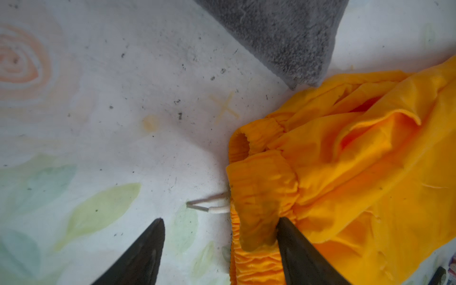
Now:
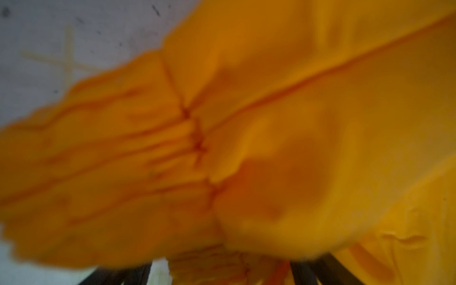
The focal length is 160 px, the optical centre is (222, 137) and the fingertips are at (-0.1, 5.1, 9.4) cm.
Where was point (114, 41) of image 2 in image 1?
[246, 103]
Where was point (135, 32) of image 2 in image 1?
[255, 103]
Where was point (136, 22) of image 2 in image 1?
[257, 99]
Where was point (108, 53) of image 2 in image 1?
[241, 108]
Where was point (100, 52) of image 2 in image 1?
[239, 106]
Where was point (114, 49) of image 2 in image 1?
[245, 107]
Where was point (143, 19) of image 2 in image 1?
[260, 99]
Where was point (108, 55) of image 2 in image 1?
[241, 109]
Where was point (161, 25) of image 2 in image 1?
[267, 104]
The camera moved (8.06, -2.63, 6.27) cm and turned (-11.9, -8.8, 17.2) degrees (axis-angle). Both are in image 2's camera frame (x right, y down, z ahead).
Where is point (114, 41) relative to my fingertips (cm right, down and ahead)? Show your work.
In image 1: (246, 103)
Lens distortion: small
Without the rotation = (246, 103) rotated by (11.9, 8.8, -17.2) degrees = (257, 54)
Shift in x = 257 − 114 = 143 px
Pixels from centre = 257 − 222 = 35 px
Depth = (focal length × move right − pixels from centre × move ahead) ÷ shift = (160 × 8.06 − 35 × 6.27) ÷ 143 = (1289.6 − 219.45) ÷ 143 = 1070.15 ÷ 143 = 7.5 cm
Right of the camera ≈ -5.1 cm
Down from the camera ≈ -4.2 cm
Offset = (right, down, depth) − fingertips = (-5.1, -4.2, 7.5) − (-0.1, 5.1, 9.4) = (-5.0, -9.3, -1.9) cm
If I closed now, would that point be between the fingertips? no
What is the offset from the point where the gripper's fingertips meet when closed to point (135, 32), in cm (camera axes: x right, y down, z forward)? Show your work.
In image 1: (255, 103)
Lens distortion: small
Without the rotation = (255, 103) rotated by (11.9, 8.8, -17.2) degrees = (267, 51)
Shift in x = 267 − 135 = 132 px
Pixels from centre = 267 − 222 = 45 px
Depth = (focal length × move right − pixels from centre × move ahead) ÷ shift = (160 × 8.06 − 45 × 6.27) ÷ 132 = (1289.6 − 282.15) ÷ 132 = 1007.45 ÷ 132 = 7.6 cm
Right of the camera ≈ -4.2 cm
Down from the camera ≈ -4.7 cm
Offset = (right, down, depth) − fingertips = (-4.2, -4.7, 7.6) − (-0.1, 5.1, 9.4) = (-4.1, -9.8, -1.8) cm
If I closed now, would that point be between the fingertips? no
